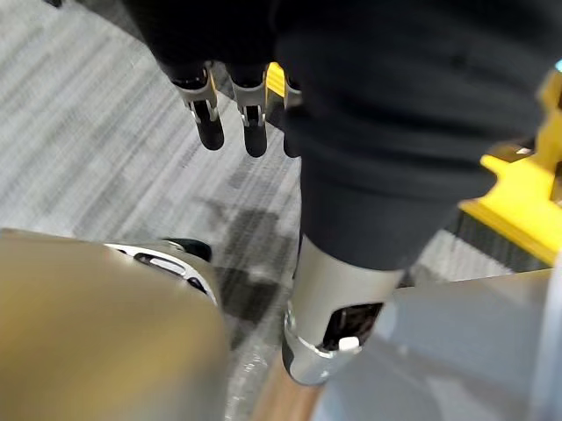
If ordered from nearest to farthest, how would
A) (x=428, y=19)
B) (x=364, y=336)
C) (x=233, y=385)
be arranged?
(x=428, y=19) < (x=364, y=336) < (x=233, y=385)

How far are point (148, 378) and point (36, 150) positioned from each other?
22.80 inches

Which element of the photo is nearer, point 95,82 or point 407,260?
point 407,260

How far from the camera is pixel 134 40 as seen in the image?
0.574 meters

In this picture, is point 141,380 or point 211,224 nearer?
point 141,380

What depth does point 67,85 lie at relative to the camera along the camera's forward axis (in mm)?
526

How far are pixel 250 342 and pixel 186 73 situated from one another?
1.495ft

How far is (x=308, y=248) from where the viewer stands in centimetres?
6.9

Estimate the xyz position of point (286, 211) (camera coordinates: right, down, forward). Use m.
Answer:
(-0.004, -0.013, 0.541)

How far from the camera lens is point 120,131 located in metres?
0.526

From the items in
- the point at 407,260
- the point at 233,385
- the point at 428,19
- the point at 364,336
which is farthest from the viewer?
the point at 233,385

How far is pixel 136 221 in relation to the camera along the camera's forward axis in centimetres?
49.1

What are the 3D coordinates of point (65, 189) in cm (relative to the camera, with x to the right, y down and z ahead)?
(-40.8, -5.2, 48.6)

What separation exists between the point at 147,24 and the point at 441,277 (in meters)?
0.638

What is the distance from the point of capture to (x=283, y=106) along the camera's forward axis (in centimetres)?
57.4

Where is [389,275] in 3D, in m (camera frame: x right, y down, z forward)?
(0.024, 0.014, 0.064)

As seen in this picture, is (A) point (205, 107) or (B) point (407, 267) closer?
(B) point (407, 267)

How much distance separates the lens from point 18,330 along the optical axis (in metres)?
0.083

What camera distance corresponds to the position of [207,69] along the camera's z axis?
12.4 centimetres

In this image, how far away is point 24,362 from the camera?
0.344ft

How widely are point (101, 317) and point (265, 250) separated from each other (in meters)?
0.413

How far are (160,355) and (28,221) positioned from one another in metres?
0.512

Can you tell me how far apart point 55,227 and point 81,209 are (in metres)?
0.050
